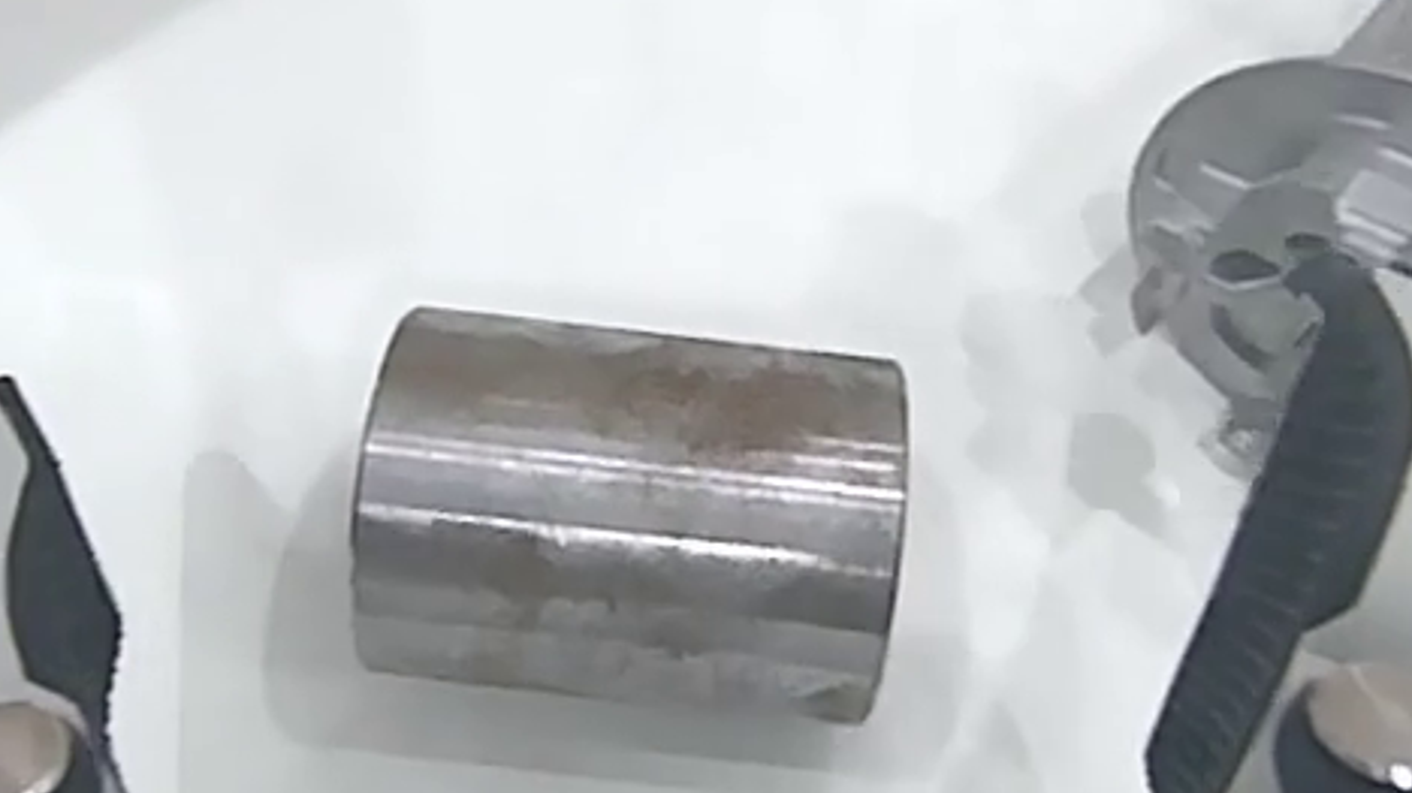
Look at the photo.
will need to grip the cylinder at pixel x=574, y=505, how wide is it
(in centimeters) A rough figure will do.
The cylinder at pixel x=574, y=505: about 3 centimeters.
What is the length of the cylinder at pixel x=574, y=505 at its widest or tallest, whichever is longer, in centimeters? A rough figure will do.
5 centimeters end to end.
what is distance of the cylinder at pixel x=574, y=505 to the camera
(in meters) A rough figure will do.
It's 0.13 meters away.
